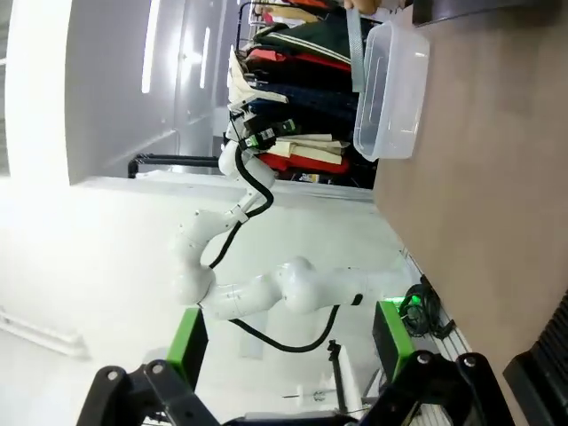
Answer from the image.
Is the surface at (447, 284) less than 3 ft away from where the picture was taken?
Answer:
Yes
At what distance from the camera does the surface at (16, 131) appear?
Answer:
Approximately 5.6 ft
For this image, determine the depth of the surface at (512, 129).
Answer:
Approximately 1.2 ft
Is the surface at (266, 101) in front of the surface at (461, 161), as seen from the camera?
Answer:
No
